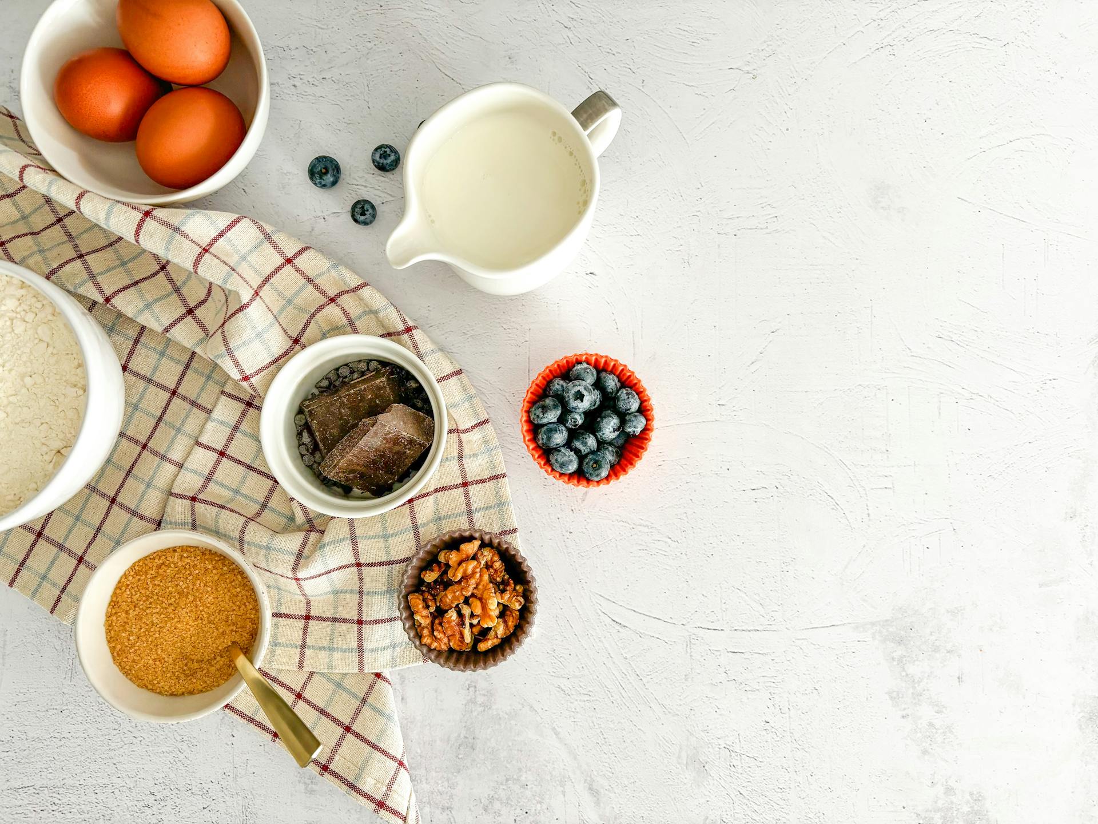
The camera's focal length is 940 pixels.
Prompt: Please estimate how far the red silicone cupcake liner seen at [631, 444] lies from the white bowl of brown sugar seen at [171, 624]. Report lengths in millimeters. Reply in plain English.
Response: About 247 mm apart.

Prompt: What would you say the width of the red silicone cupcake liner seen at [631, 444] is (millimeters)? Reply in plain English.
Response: That'd be about 68 mm.

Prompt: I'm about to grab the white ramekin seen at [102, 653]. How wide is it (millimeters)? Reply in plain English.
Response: Looks like 95 mm.

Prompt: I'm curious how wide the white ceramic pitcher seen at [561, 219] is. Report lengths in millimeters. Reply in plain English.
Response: It measures about 97 mm.

